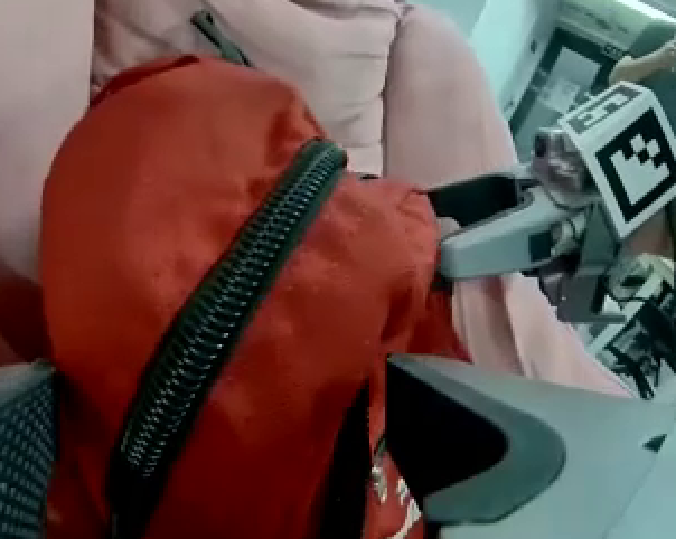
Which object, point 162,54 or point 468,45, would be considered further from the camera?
point 468,45

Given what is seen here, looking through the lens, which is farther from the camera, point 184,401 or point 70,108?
point 70,108

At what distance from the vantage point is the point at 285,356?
0.297 ft

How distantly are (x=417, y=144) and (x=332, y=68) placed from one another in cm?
16.3

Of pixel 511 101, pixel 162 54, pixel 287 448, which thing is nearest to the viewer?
pixel 287 448

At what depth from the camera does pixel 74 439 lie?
7.5cm

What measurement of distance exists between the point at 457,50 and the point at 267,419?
0.511 metres

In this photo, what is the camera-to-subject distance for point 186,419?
86mm

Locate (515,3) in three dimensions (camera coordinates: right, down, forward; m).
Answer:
(2.031, -2.541, 2.846)

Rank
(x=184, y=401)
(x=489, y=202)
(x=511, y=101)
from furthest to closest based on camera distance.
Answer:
(x=511, y=101) > (x=489, y=202) > (x=184, y=401)

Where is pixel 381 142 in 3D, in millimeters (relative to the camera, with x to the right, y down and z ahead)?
(60, -157, 418)

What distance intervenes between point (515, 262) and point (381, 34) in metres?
0.300

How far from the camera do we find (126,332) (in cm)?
7.5

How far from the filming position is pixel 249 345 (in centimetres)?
8.7

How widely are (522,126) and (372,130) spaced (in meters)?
5.237

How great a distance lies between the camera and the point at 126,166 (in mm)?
87

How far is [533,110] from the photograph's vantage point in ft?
14.560

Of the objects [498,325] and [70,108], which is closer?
[70,108]

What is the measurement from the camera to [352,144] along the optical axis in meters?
0.366

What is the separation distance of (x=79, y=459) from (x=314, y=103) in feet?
1.018

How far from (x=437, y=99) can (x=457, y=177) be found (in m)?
0.103

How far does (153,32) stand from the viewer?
0.543 feet

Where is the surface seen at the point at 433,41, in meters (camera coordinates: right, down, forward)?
(0.147, -0.297, 0.409)
